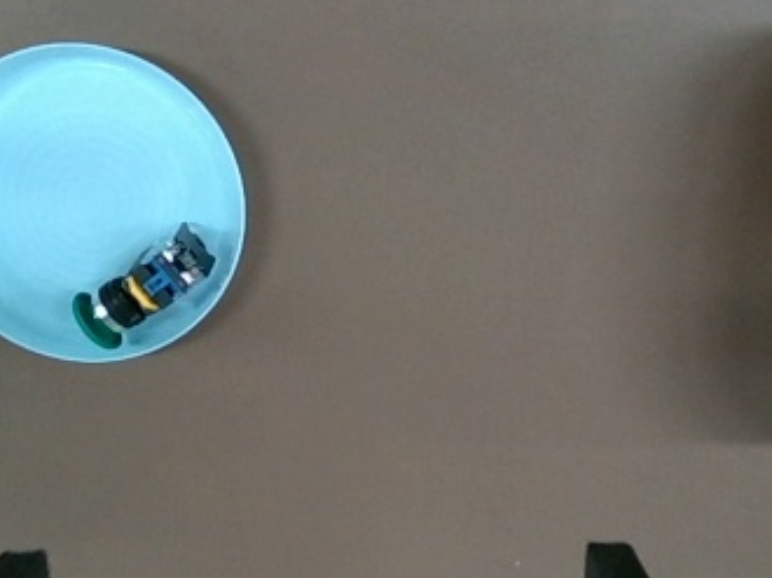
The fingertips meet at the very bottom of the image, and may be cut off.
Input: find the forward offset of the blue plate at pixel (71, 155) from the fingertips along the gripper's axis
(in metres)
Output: Approximately 0.365 metres.
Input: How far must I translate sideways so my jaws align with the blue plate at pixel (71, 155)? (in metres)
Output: Maybe 0.169 metres to the left.
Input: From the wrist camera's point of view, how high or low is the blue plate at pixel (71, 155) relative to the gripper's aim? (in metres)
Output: 0.069 metres up in the wrist view.
